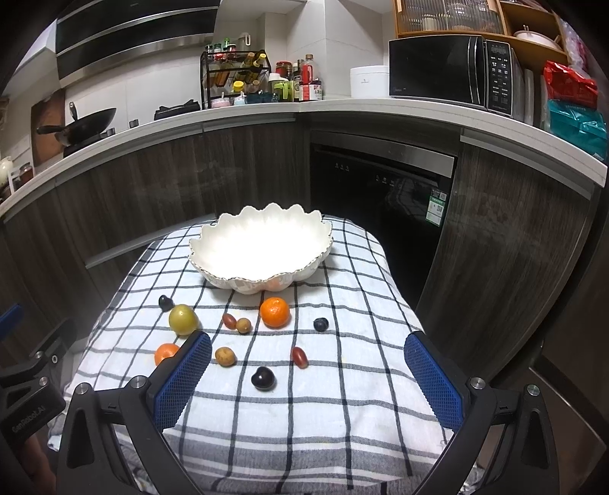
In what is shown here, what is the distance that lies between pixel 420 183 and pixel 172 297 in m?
0.608

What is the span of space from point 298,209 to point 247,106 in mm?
470

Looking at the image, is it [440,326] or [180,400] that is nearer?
[180,400]

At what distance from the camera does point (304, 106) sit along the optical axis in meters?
0.737

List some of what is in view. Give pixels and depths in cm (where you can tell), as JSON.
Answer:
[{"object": "checked cloth", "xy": [324, 411], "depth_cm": 22.8}, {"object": "blueberry", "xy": [321, 324], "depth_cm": 33.1}, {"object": "dark plum", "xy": [263, 378], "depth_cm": 24.9}, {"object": "microwave", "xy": [453, 68]}, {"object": "scalloped white bowl", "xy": [263, 248], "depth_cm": 51.6}, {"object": "built-in oven", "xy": [381, 193], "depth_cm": 64.4}]

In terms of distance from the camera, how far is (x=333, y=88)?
840 mm

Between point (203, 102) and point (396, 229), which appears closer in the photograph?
point (396, 229)

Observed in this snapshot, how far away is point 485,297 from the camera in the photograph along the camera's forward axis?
436 mm

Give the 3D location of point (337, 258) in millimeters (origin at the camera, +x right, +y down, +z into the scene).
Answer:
(61, -9, 483)

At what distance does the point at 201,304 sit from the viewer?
15.09 inches

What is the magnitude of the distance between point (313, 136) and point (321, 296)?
2.244ft

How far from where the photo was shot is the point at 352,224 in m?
0.608

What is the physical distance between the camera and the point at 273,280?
342 millimetres

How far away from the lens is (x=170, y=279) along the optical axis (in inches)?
17.11

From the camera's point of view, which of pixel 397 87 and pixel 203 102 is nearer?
pixel 397 87

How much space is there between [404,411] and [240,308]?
29.2 centimetres

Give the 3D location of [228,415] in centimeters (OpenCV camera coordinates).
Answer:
(-9.2, 17.8, 22.0)

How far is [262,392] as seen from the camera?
25.1 cm
